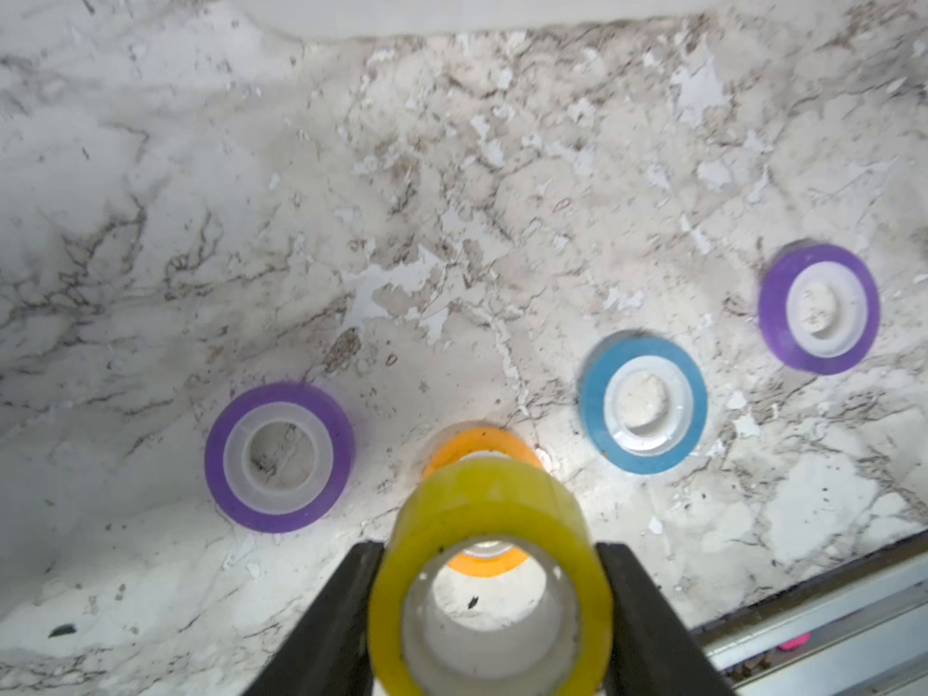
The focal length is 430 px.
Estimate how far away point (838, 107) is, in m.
0.200
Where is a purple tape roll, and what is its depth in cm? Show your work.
Location: (269, 509)
Edge pixels: (204, 457), (353, 457)
Size in the image = 353 - 204 = 149 px
True size ≈ 5.4 cm
Distance = focal length × true size / size in the image = 430 × 5.4 / 149 = 15.6 cm
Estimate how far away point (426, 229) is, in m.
0.178
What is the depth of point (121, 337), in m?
0.163
